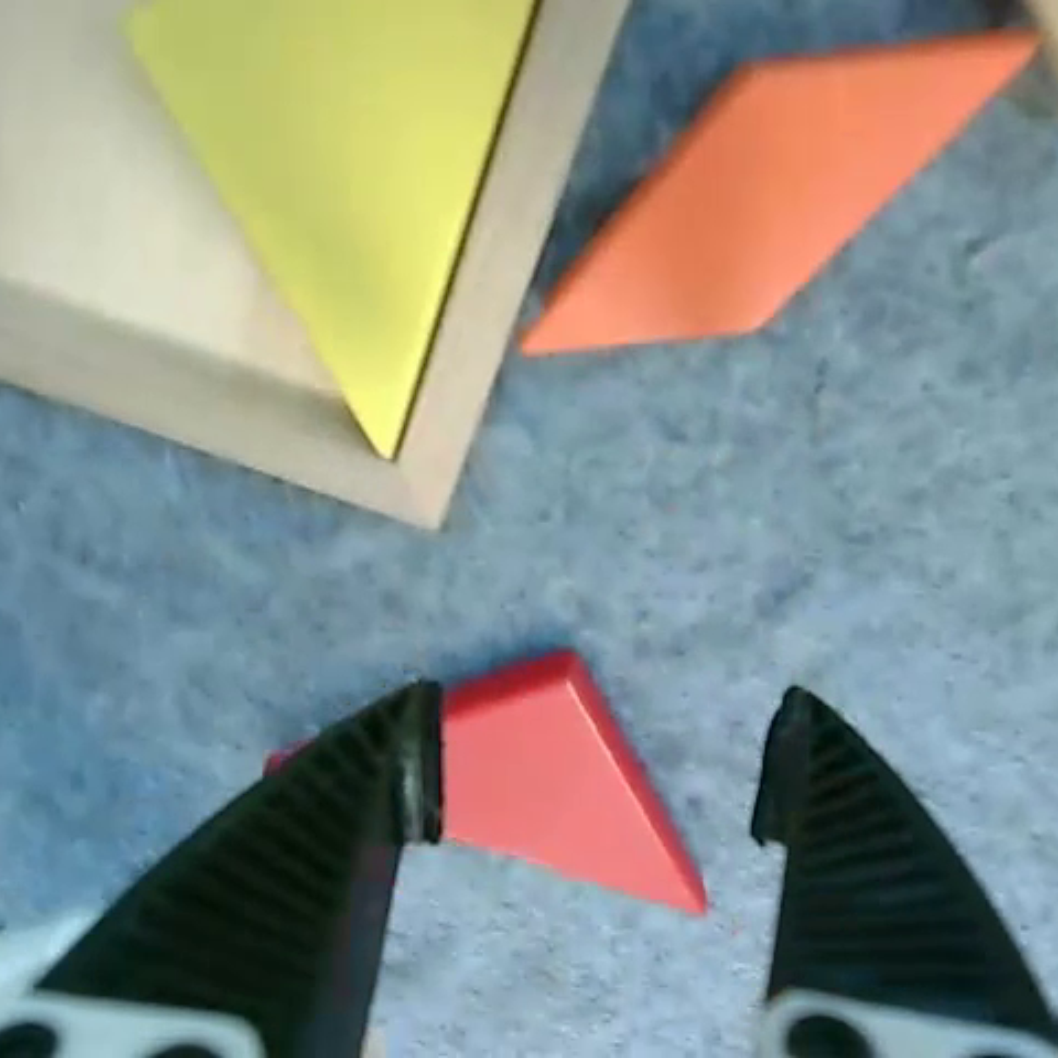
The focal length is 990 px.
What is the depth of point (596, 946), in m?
0.226
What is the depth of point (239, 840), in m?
0.094
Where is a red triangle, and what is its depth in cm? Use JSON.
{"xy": [560, 783], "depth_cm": 19.0}
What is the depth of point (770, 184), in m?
0.131
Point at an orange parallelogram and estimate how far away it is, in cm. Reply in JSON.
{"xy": [776, 186], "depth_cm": 13.1}
